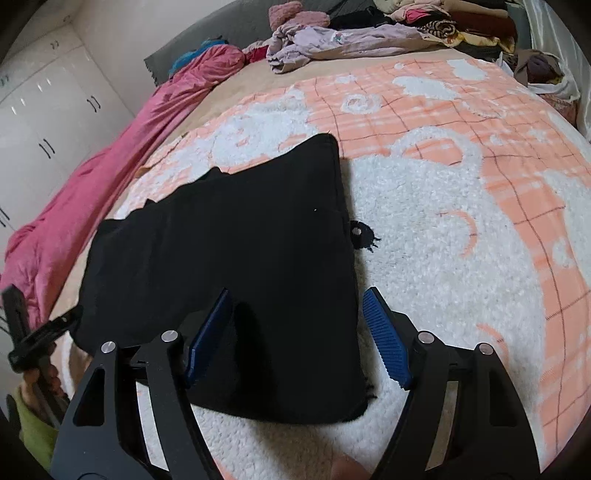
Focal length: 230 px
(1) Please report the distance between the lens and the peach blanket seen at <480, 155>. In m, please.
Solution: 0.153 m
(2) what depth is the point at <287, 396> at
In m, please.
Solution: 0.100 m
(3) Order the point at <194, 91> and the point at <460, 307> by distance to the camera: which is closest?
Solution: The point at <460, 307>
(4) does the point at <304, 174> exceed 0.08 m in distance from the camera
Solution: Yes
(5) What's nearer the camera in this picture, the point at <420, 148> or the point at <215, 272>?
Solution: The point at <215, 272>
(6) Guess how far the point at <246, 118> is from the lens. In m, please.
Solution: 0.398 m
